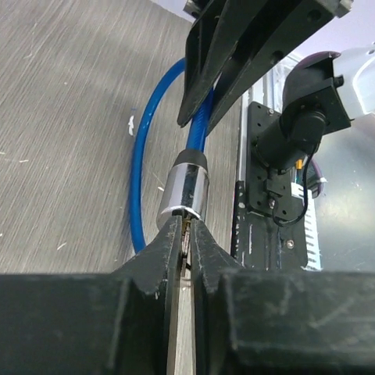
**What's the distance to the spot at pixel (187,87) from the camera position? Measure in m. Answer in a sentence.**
It's 0.238 metres away.

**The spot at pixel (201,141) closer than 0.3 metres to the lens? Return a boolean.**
true

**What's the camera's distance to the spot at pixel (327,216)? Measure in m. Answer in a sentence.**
Its depth is about 0.453 metres.

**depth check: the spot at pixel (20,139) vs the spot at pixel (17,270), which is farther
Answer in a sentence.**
The spot at pixel (20,139) sits farther back.

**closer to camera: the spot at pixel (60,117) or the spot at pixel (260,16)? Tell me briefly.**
The spot at pixel (260,16), by the look of it.

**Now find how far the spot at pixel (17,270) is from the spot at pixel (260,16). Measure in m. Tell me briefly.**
0.274 metres or so.

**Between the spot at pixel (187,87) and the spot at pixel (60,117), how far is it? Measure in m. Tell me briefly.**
Roughly 0.179 metres in a straight line.

